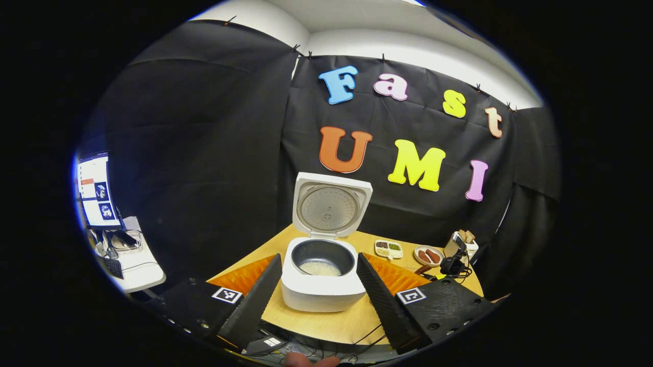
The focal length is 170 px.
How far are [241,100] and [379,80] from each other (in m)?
0.832

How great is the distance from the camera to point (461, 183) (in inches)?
29.72

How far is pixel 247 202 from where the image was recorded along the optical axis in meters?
0.871

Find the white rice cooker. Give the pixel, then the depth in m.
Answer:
(320, 290), 0.261 m

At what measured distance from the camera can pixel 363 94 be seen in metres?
0.841

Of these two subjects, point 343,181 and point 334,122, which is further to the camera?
point 334,122

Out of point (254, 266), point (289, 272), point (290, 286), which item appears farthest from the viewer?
point (289, 272)

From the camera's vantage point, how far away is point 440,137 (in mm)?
764

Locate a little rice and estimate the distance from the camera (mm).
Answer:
(320,267), 478 mm

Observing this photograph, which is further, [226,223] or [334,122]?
[334,122]

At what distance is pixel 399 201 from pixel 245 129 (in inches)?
38.76

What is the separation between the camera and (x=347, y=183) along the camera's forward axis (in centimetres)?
44.2

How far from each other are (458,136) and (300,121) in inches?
40.48

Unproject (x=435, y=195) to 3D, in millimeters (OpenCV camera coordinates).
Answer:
(677, 73, 830)

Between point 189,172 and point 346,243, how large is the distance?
2.425 feet

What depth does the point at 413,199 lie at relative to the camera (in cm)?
87.3

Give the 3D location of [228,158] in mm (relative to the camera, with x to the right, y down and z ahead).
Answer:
(-487, -153, 709)

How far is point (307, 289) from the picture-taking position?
259 mm

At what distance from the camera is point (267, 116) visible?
83.3 centimetres
